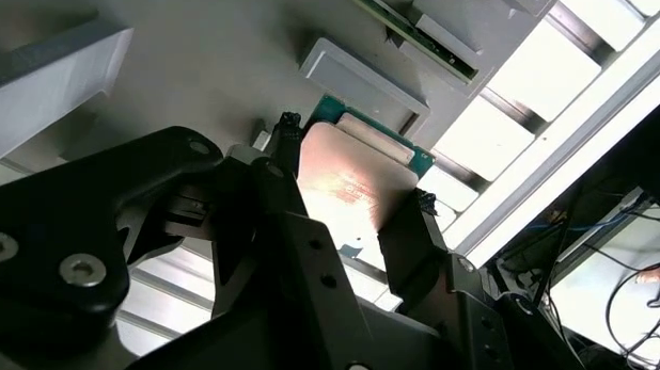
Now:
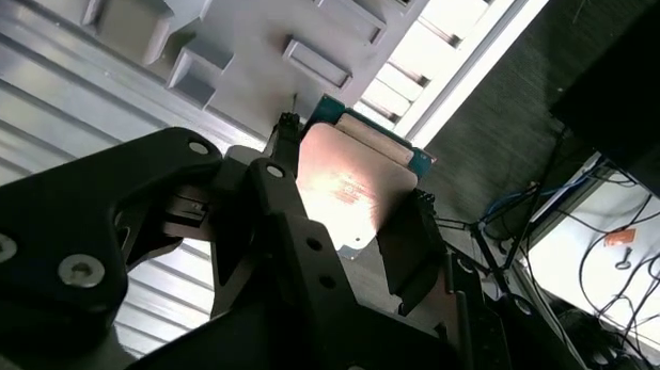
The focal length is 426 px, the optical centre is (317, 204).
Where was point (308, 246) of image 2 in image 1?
on the gripper
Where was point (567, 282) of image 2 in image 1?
[592, 320]
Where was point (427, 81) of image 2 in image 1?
[486, 183]
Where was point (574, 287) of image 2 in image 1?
[599, 325]
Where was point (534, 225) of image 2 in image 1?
[560, 264]
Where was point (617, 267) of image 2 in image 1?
[649, 305]
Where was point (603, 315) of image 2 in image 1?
[632, 354]
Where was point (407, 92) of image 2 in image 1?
[452, 199]
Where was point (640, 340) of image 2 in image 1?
out of view
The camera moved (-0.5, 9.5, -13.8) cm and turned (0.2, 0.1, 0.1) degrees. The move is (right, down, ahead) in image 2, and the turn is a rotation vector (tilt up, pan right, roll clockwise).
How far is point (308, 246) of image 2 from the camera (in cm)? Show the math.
Same point in image 1: it moves with the camera, so can't triangulate
Estimated depth ≈ 8.4 cm
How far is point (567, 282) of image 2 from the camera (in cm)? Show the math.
Same point in image 1: (592, 320)
Lens distortion: small
Corrected for the turn = (592, 320) rotated by (-0.2, -0.1, -0.1) degrees = (591, 321)
Disparity in y = 321 - 282 = 39 px
Pixels from centre = 321 - 204 = 117 px
Depth = (focal length * move down - pixels from centre * move ahead) / disparity = (426 * 9.5 - 117 * (-13.8)) / 39 = (4047 - (-1614.6)) / 39 = 5661.6 / 39 = 145.2 cm
